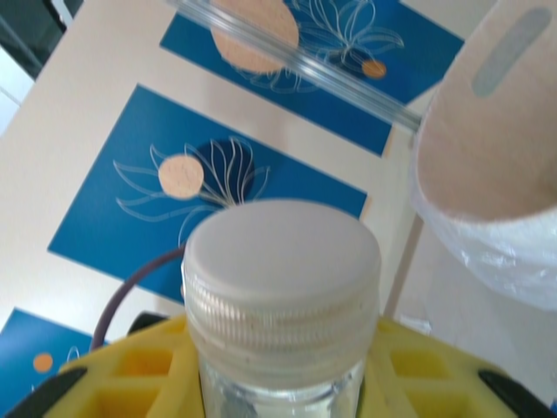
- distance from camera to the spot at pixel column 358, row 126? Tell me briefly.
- Depth: 88.7 cm.
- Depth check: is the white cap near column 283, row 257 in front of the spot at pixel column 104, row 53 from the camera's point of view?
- Yes.
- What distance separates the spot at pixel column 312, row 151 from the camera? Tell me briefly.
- About 84.9 cm from the camera.
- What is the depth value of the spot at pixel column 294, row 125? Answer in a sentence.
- I'd say 84.7 cm.
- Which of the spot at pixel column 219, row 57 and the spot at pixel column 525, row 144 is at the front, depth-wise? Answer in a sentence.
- Pretty sure it's the spot at pixel column 525, row 144.
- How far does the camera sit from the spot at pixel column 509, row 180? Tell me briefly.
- Close to 35.2 cm.
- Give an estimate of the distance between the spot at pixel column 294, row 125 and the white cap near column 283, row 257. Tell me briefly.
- Around 80.8 cm, point to point.
